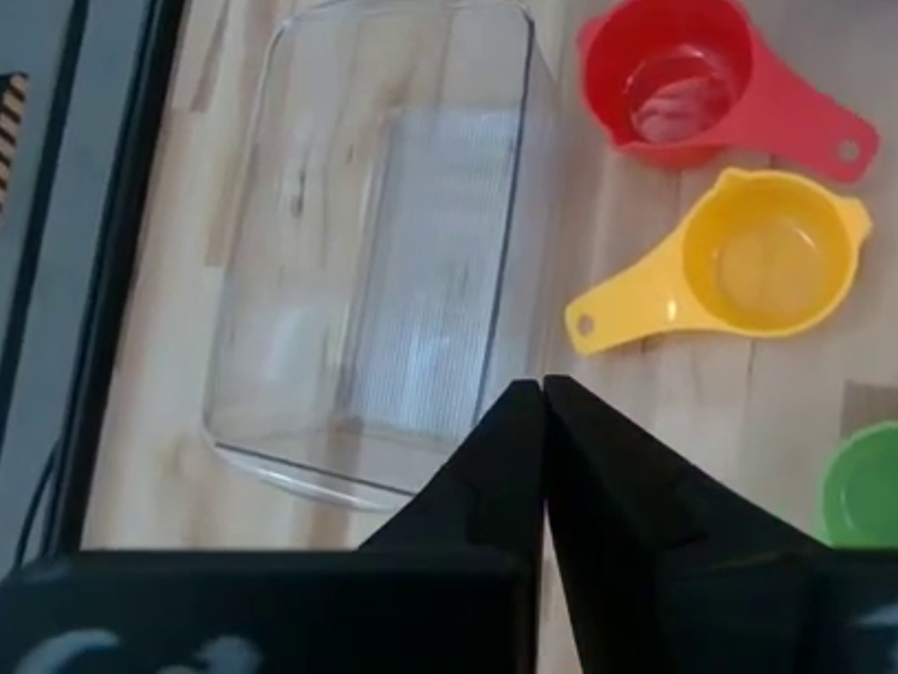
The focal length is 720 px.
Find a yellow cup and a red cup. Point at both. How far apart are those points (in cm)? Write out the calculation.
Yellow cup: pixel (745, 274), depth ≈ 36.1 cm
Red cup: pixel (692, 91), depth ≈ 38.8 cm
Offset in the image plane ≈ 10.2 cm
Depth offset = 38.8 - 36.1 = 2.7 cm
Straight-line distance = √(offset in the image plane² + depth offset²) = √(10.2² + 2.7²) = 10.6 cm
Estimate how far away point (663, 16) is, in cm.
36.5
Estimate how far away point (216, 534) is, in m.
0.477
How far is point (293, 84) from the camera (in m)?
0.510
